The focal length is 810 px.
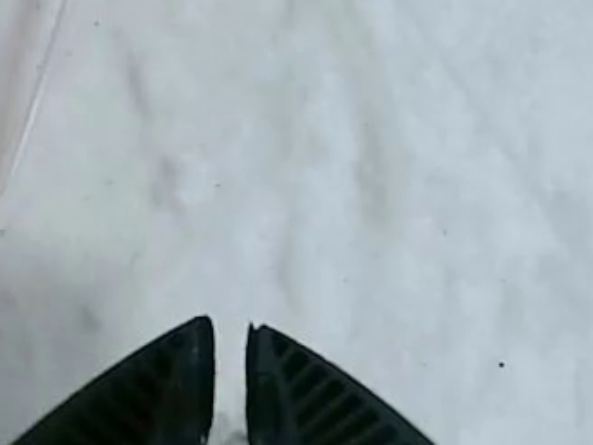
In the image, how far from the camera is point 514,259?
0.23 m

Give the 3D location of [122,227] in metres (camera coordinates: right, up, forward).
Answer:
(-0.042, -0.001, 0.196)

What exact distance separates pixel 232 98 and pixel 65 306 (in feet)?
0.23

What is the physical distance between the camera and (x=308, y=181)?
21.5cm

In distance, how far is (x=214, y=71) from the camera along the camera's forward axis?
21.6 centimetres

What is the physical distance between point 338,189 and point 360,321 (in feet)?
0.12

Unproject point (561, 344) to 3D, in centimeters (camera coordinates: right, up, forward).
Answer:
(7.3, -3.4, 22.4)

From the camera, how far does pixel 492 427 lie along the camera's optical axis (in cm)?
21.0

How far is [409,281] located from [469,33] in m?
0.08

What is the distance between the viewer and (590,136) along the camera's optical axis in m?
0.25

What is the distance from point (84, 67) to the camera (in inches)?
8.09

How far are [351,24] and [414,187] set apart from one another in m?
0.05

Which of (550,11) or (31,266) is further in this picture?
(550,11)

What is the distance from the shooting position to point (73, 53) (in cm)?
20.6

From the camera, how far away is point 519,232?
0.23 meters

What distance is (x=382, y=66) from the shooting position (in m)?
0.23

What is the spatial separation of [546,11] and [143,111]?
0.13 meters

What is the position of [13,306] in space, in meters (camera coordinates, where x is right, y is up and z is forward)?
(-0.064, -0.019, 0.183)

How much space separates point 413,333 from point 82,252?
3.39 inches
